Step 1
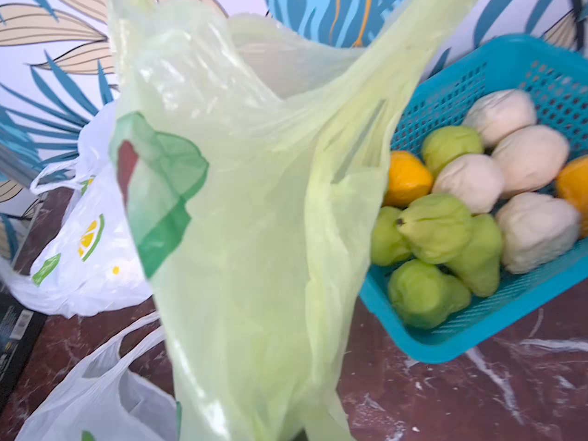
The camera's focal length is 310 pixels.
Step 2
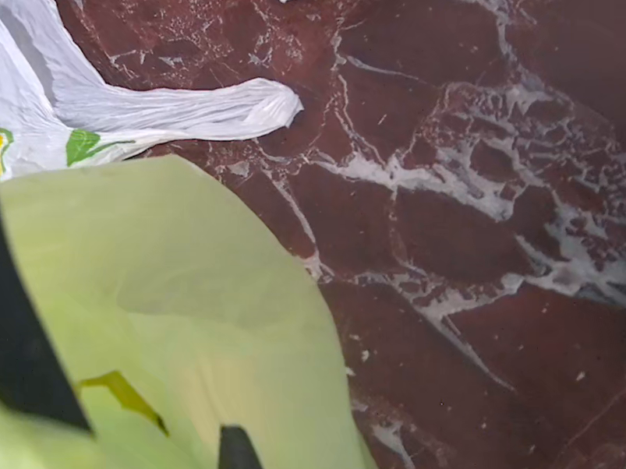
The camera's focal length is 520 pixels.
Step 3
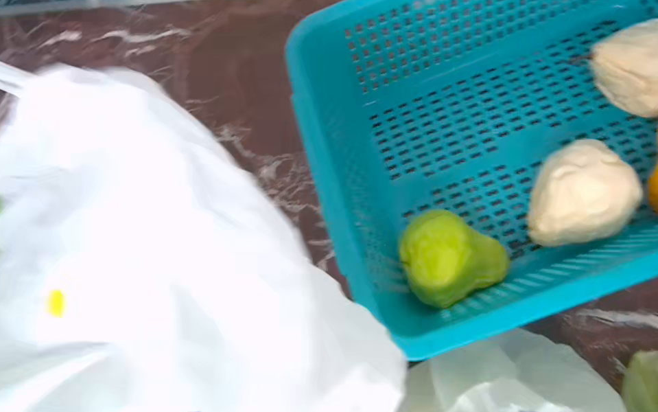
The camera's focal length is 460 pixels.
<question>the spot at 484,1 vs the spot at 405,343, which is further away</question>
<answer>spot at 484,1</answer>
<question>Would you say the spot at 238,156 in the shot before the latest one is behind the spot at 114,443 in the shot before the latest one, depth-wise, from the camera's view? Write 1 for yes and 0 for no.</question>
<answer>1</answer>
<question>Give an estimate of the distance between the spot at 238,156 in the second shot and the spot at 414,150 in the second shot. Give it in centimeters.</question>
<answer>10.9</answer>
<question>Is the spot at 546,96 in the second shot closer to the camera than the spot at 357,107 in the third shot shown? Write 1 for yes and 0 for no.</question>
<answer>1</answer>
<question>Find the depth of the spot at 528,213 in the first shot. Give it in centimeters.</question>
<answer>36.1</answer>
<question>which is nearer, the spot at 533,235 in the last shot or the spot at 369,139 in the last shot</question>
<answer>spot at 533,235 in the last shot</answer>
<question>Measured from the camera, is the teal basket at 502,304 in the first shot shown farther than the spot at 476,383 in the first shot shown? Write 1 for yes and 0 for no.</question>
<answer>0</answer>
